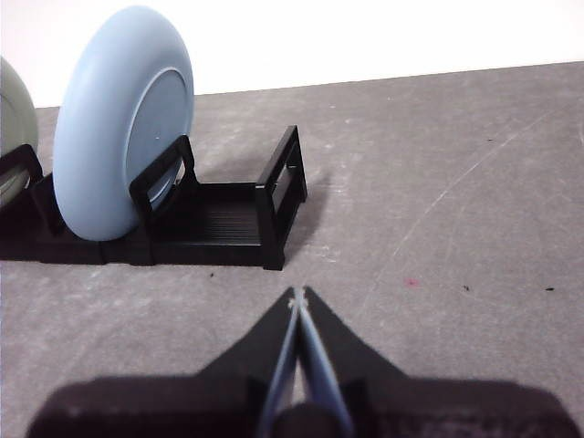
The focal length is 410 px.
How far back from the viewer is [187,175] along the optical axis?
42.5cm

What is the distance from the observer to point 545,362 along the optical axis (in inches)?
9.24

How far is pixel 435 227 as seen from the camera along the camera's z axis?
0.351 m

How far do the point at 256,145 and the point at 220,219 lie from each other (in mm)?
189

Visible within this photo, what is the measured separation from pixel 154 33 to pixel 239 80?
1.644 ft

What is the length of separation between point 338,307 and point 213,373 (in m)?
0.222

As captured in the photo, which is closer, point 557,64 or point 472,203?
point 472,203

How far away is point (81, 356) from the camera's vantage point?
28.5 centimetres

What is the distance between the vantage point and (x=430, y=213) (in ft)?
1.210

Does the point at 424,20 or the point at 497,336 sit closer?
the point at 497,336

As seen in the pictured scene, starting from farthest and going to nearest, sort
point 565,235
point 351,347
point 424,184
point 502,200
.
point 424,184 > point 502,200 > point 565,235 > point 351,347

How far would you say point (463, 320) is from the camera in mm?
266

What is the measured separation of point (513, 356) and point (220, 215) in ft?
0.904

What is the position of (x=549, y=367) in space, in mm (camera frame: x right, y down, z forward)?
(140, 84, 232)

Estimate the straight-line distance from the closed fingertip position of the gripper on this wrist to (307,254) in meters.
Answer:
0.213

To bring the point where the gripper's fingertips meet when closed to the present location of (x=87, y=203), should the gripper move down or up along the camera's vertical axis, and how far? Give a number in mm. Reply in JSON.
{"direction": "up", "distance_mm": 36}

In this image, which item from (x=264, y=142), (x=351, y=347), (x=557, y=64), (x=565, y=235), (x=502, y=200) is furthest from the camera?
(x=557, y=64)

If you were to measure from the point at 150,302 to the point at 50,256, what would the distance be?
0.431 ft

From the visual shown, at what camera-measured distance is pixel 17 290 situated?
356 millimetres

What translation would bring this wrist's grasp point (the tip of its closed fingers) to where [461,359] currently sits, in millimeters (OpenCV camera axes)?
(95, 58, 109)

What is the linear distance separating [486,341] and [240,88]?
0.677 meters

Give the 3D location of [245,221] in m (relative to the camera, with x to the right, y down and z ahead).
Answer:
(-0.052, 0.003, 0.394)

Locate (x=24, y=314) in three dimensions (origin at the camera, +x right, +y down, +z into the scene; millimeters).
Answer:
(-219, 77, 329)

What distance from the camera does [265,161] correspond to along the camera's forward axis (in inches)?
20.16

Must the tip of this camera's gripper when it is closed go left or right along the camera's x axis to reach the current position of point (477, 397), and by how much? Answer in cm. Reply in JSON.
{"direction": "right", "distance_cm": 2.4}

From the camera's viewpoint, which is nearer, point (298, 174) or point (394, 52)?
point (298, 174)

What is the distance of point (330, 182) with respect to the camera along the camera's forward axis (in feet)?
1.459
